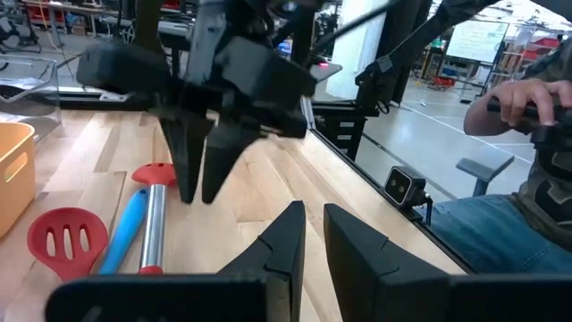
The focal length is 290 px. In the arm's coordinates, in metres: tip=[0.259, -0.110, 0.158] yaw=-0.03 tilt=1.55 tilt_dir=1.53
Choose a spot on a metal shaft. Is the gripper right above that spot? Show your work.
Metal shaft: pixel (152, 250)
Spot straight below the gripper: below the picture
Gap right in the picture ≈ -0.115 m
Gap up in the picture ≈ 0.119 m
Picture right, in the arm's axes = (cos(yaw), sin(yaw)) = (cos(-0.03), sin(-0.03)) = (1.000, -0.030)
Picture up, in the arm's axes = (-sin(yaw), cos(yaw)) = (0.030, 1.000)
Move = gap right · picture right + gap up · picture up = -0.115 · (1.000, -0.030) + 0.119 · (0.030, 1.000) = (-0.111, 0.122) m
Target = tip + move = (0.259, -0.110) + (-0.111, 0.122) = (0.148, 0.012) m
Length of the move = √((-0.111)² + 0.122²) = 0.165 m
Lined up (within 0.02 m)? 0.165 ≥ 0.02, so no
